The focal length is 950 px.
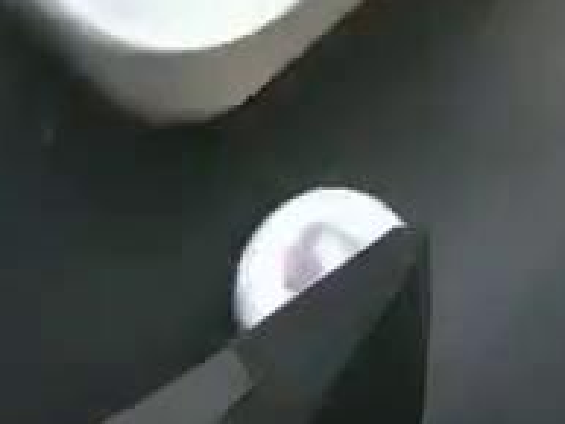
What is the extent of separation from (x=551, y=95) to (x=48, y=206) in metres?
0.134

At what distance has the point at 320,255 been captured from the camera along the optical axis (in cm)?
24.1

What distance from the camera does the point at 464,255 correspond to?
0.824 feet

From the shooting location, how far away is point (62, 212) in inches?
9.76

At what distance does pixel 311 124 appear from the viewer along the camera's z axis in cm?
25.5

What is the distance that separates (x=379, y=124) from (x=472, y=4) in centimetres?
4.6

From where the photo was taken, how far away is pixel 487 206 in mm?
254

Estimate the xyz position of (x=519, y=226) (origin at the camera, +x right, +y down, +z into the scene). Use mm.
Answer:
(64, 4, 253)

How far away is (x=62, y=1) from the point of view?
0.561 feet

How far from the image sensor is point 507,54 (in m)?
0.263

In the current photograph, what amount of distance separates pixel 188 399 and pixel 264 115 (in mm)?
188

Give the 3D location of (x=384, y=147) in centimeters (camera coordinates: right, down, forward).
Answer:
(2.8, -1.7, 25.5)

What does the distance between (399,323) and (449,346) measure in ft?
0.535

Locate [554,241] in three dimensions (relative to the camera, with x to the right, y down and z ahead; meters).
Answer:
(0.074, 0.009, 0.253)

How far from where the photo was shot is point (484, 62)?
10.30 inches

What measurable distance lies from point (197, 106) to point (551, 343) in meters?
0.110

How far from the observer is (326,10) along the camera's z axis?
8.70 inches
